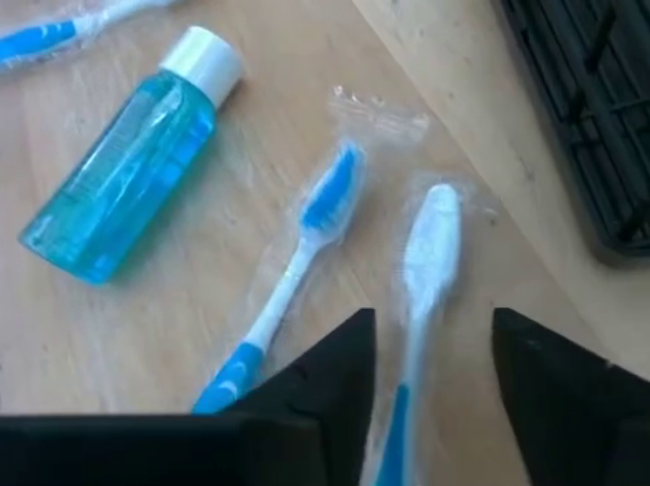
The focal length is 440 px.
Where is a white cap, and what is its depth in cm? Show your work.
Position in the image: (204, 61)
Endpoints: (191, 83), (222, 40)
Span in the image = √((222 − 191)² + (83 − 40)²) = 53 px
Real span ≈ 1.8 cm
Distance = focal length × real span / span in the image = 440 × 1.8 / 53 = 14.9 cm
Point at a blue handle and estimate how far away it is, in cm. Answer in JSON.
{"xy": [231, 383], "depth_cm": 11.7}
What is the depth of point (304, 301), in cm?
12.8
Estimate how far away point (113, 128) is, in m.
0.14
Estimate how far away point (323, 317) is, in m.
0.13
